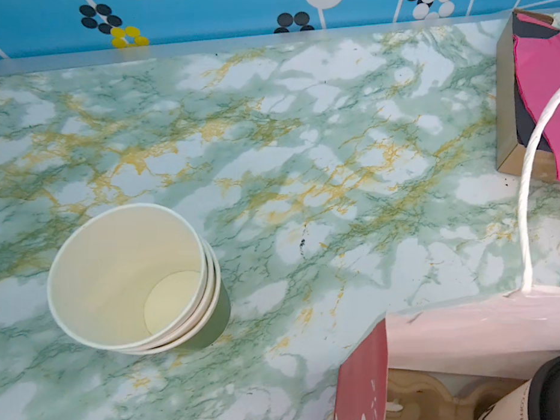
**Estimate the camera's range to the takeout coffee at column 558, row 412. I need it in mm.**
210 millimetres

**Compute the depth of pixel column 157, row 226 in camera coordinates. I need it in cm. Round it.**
33 centimetres

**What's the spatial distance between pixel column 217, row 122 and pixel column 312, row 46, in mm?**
155 millimetres

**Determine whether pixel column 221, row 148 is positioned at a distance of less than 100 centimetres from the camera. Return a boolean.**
True

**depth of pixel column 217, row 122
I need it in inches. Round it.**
20 inches

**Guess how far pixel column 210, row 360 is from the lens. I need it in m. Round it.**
0.41 metres

